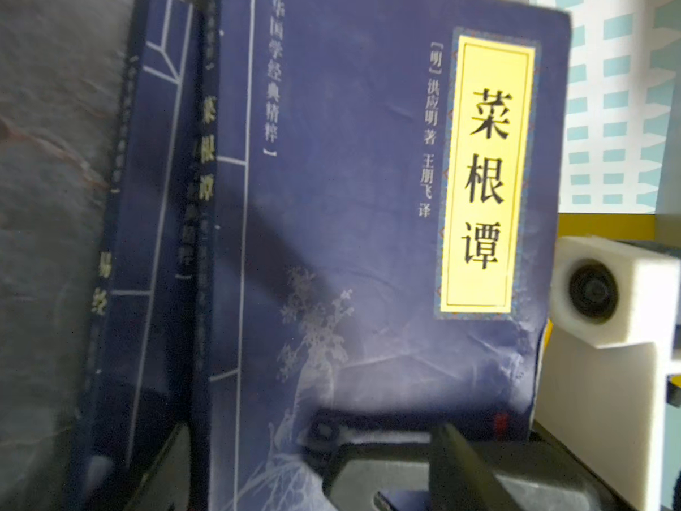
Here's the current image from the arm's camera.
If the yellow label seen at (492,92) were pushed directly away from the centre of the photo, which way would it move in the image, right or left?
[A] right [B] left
[A]
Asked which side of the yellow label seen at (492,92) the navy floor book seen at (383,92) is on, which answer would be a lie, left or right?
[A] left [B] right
[B]
